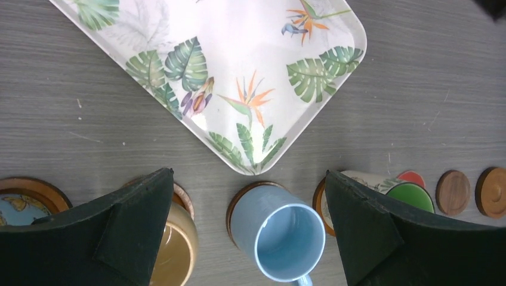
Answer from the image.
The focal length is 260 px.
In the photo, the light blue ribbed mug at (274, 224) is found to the right of the gripper.
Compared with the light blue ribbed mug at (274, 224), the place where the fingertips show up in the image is higher.
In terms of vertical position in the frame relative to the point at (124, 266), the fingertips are further up.
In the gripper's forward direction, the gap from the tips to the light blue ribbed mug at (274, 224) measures 2.7 in.
